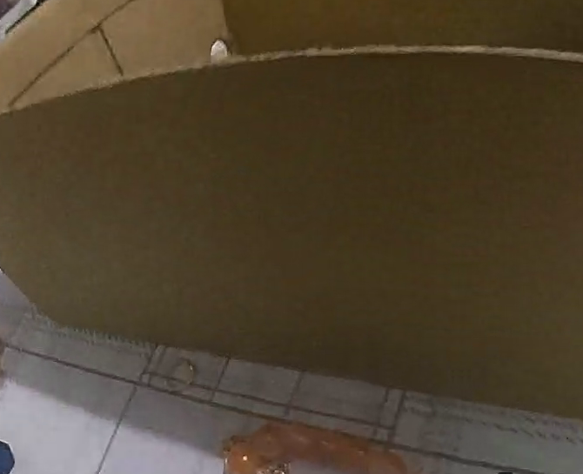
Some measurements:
### Has the big brown box at (x=472, y=243) got more than 5.4 centimetres of space between it and the camera? Answer yes or no.
Yes

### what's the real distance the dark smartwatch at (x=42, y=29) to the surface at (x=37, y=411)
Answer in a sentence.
I can't spot any dark smartwatch.

### From the camera's point of view, is the surface at (x=481, y=322) or the surface at (x=190, y=270) farther away? Answer in a sentence.
The farther one is the surface at (x=190, y=270).

